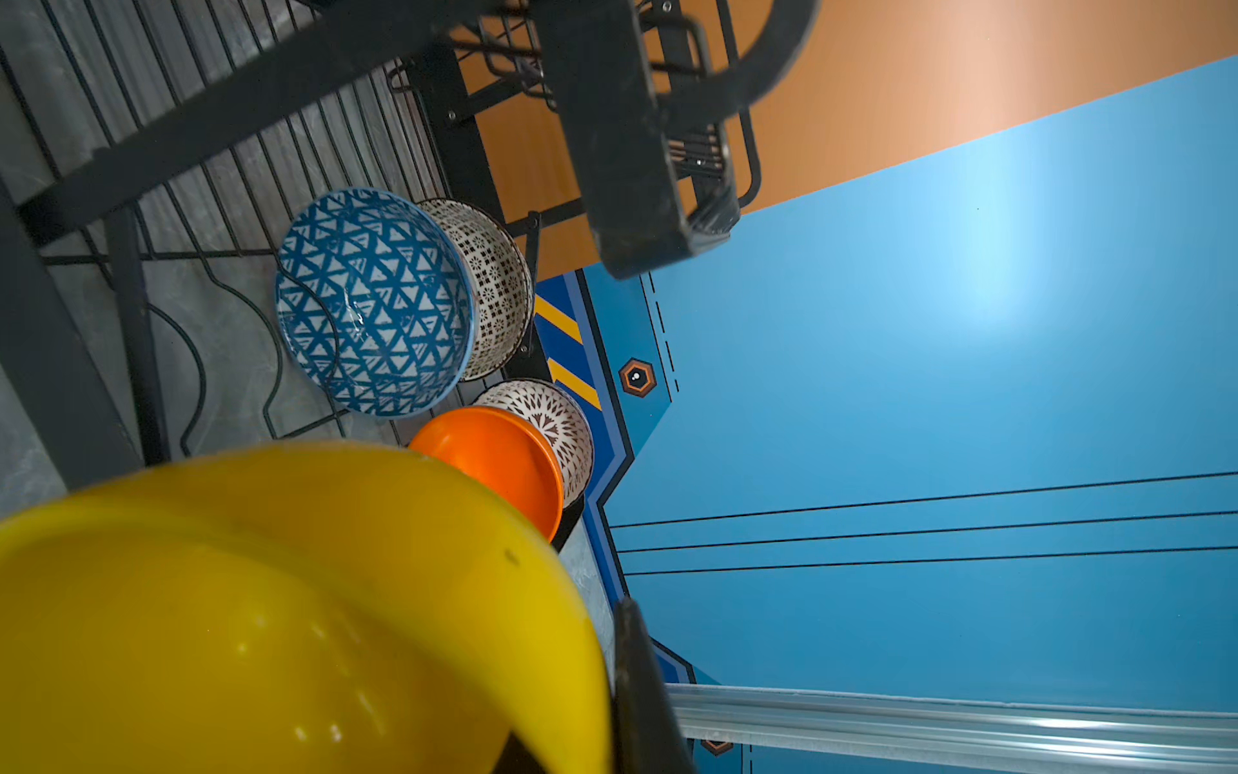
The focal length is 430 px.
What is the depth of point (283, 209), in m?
0.270
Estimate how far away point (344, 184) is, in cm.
31.5
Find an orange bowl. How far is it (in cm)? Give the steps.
Pixel: (483, 442)
Edges: (439, 416), (562, 497)
Size in the image = sqrt((562 - 439)**2 + (497 - 416)**2) = 147 px
Actual size ~ 9.8 cm
Distance from the camera = focal length * actual size / size in the image = 430 * 9.8 / 147 = 28.7 cm
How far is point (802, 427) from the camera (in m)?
0.488
